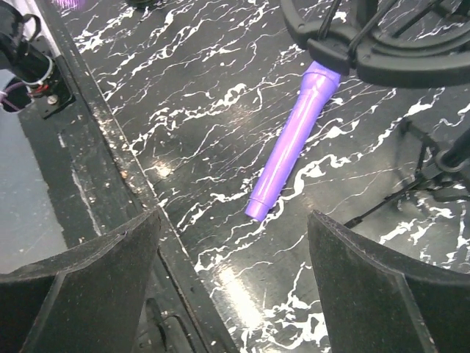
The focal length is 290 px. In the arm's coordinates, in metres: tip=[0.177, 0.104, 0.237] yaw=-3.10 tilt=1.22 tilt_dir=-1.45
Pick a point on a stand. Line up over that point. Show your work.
Stand: pixel (448, 169)
Going straight down, the gripper lands at: (271, 256)
Gap right in the picture ≈ 0.166 m
Gap up in the picture ≈ 0.061 m
Picture right, in the arm's axes = (cos(yaw), sin(yaw)) = (cos(-3.10), sin(-3.10)) = (-0.999, -0.042)
Picture up, in the arm's axes = (-sin(yaw), cos(yaw)) = (0.042, -0.999)
Move = gap right · picture right + gap up · picture up = 0.166 · (-0.999, -0.042) + 0.061 · (0.042, -0.999) = (-0.163, -0.068) m
New position = tip + move = (0.177, 0.104) + (-0.163, -0.068) = (0.014, 0.036) m
Distance to move = √((-0.163)² + (-0.068)²) = 0.177 m
Lined up to begin with (within 0.02 m)? 0.177 ≥ 0.02, so no
